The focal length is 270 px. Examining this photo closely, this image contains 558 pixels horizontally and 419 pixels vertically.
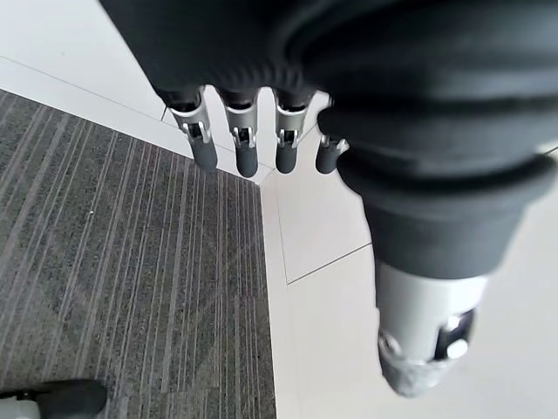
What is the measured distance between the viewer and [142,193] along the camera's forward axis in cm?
70.2

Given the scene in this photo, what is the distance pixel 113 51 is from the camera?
0.583m

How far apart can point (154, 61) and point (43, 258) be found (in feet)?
2.058

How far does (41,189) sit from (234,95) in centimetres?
66.1

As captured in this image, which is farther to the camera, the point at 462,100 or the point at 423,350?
the point at 423,350

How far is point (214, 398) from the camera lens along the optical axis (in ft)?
1.895

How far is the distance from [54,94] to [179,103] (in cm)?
79.0

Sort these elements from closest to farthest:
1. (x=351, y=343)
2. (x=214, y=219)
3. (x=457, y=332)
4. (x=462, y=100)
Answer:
1. (x=462, y=100)
2. (x=457, y=332)
3. (x=351, y=343)
4. (x=214, y=219)

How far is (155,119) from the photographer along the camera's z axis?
730mm

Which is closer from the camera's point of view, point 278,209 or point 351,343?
point 351,343

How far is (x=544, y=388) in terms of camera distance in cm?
29.6

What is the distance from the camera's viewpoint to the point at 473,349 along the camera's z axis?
1.187ft

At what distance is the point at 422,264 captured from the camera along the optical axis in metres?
0.057

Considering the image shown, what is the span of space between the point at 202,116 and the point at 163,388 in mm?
585

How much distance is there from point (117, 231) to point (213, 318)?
29.9 cm

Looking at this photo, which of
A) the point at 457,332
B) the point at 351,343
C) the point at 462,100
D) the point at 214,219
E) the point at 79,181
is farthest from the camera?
the point at 214,219

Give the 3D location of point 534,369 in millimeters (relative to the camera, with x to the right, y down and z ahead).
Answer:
(289, 168, 308)

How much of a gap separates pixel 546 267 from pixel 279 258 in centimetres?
59.2

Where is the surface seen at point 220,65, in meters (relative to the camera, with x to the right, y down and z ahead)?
(-0.015, -0.038, 0.065)

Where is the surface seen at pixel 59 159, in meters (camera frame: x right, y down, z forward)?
(-0.513, -0.149, 0.621)

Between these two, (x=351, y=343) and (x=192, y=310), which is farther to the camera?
(x=192, y=310)

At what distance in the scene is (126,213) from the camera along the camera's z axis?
65.2 centimetres

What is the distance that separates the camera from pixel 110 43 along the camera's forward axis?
570 millimetres
